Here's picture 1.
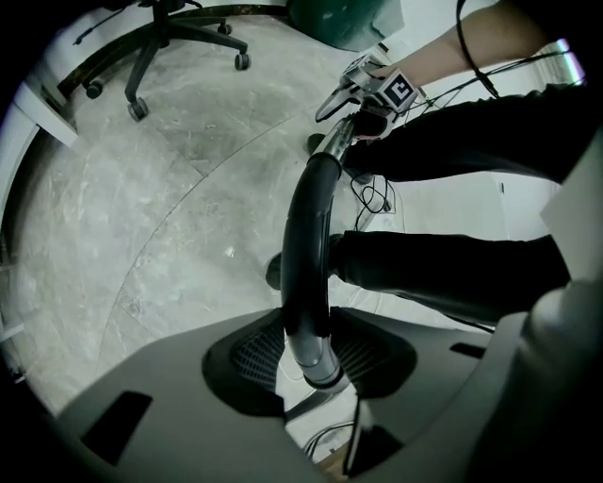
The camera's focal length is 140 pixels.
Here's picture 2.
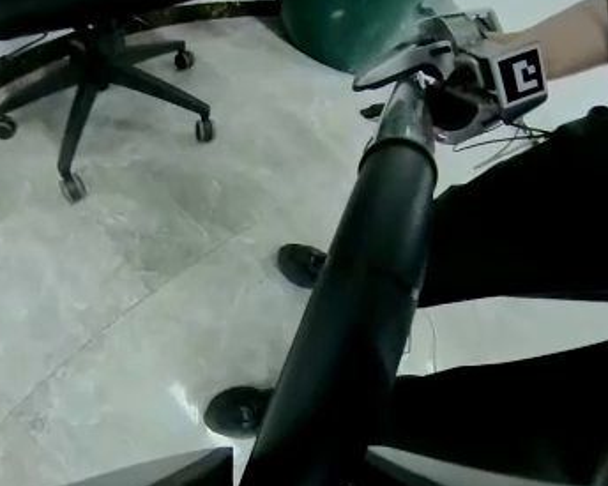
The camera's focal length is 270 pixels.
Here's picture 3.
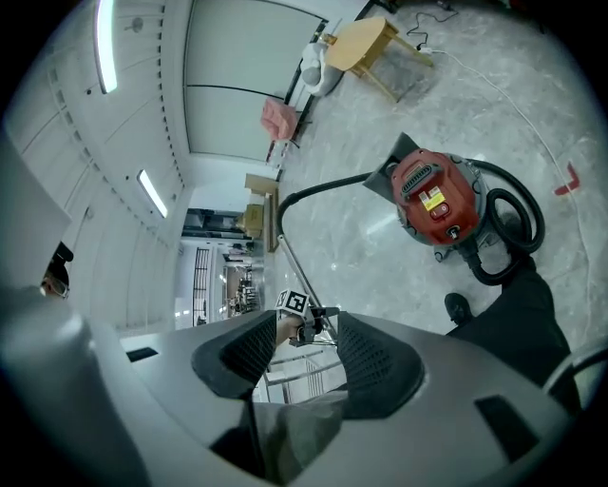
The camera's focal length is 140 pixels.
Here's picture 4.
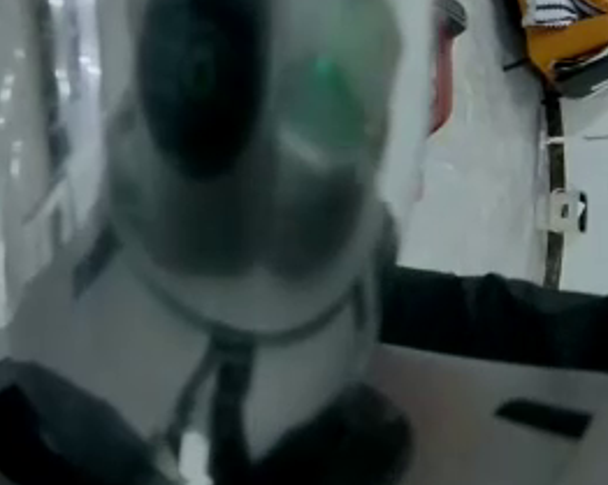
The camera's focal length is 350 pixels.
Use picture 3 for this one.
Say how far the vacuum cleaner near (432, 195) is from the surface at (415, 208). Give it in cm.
6.2 cm

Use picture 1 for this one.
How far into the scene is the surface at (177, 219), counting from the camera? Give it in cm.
25.8 cm

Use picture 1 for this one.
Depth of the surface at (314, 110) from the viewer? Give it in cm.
41.7 cm

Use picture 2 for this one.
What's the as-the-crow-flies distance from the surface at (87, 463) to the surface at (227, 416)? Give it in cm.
31.1 cm

